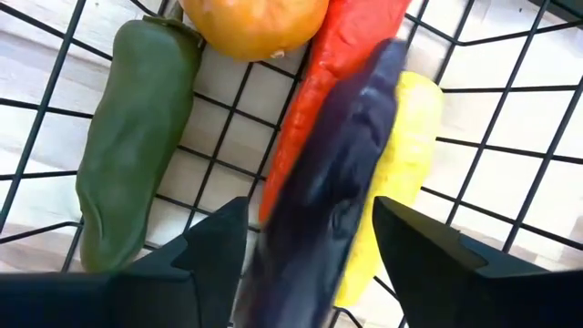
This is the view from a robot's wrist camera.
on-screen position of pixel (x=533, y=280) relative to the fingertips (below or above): Below
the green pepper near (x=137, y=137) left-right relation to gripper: Left
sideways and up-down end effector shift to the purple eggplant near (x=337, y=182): Right 0.008 m; up 0.008 m
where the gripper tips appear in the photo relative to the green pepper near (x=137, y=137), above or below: Below
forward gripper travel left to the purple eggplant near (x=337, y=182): 0.008 m
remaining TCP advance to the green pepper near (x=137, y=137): 0.022 m
